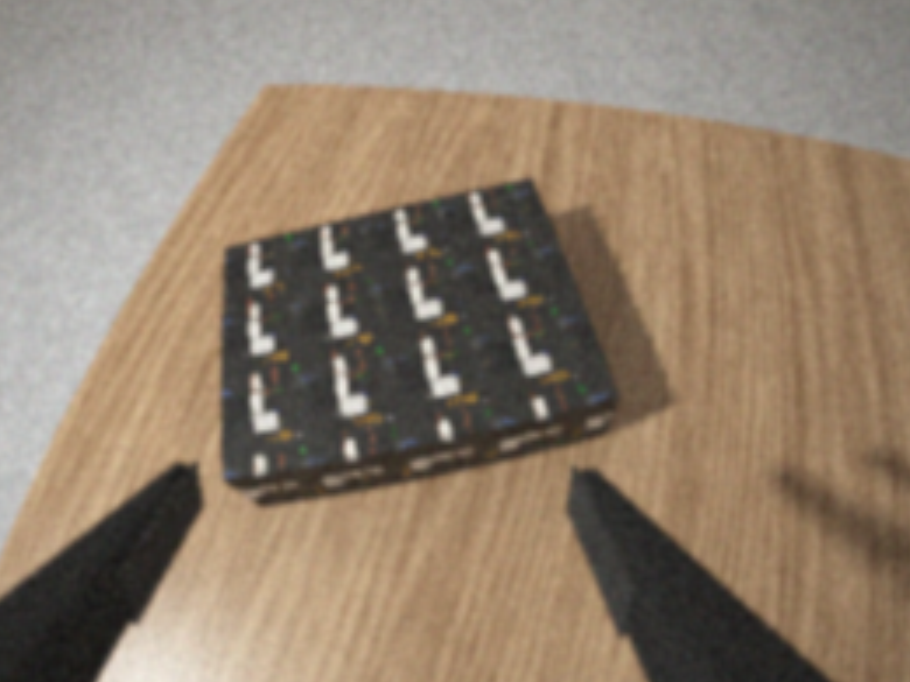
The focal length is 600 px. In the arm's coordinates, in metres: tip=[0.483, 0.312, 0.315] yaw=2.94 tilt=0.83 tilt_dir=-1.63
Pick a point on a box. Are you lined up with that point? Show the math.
Box: pixel (404, 347)
Spot straight below the gripper: (468, 603)
Offset right in the picture ≈ -0.028 m
Offset up in the picture ≈ 0.144 m
Picture right, in the arm's axes = (cos(yaw), sin(yaw)) = (cos(2.94), sin(2.94)) = (-0.980, 0.200)
Picture up, in the arm's axes = (-sin(yaw), cos(yaw)) = (-0.200, -0.980)
Move = offset right × picture right + offset up × picture up = -0.028 × (-0.980, 0.200) + 0.144 × (-0.200, -0.980) = (-0.001, -0.147) m
Target = tip + move = (0.483, 0.312) + (-0.001, -0.147) = (0.482, 0.165) m
Distance to move = √((-0.001)² + (-0.147)²) = 0.147 m
Lined up (within 0.02 m)? 0.147 ≥ 0.02, so no
